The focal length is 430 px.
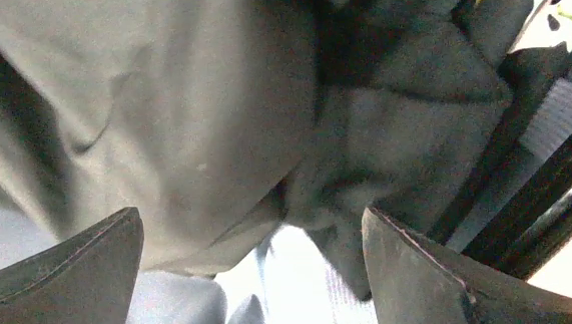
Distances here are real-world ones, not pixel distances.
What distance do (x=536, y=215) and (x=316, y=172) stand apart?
77 millimetres

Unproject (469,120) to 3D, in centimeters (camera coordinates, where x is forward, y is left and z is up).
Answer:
(13.7, -5.6, 1.3)

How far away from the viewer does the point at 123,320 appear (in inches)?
4.81

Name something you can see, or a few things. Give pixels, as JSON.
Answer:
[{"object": "dark garment", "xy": [183, 77]}]

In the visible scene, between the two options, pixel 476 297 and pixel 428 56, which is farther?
pixel 428 56

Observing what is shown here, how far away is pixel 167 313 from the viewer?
0.912 ft

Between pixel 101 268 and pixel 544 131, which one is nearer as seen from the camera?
pixel 101 268

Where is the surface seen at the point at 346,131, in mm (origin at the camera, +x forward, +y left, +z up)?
(161, -22, 11)

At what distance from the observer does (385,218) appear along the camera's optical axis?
128 mm

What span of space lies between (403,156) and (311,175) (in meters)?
0.039

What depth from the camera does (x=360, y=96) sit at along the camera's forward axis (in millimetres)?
154

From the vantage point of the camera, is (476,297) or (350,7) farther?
(350,7)

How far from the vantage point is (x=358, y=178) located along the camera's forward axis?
0.163m

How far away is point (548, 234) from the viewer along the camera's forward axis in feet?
0.393

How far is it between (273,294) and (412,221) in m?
0.106

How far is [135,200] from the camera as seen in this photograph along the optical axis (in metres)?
0.172

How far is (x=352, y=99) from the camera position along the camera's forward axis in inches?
6.13
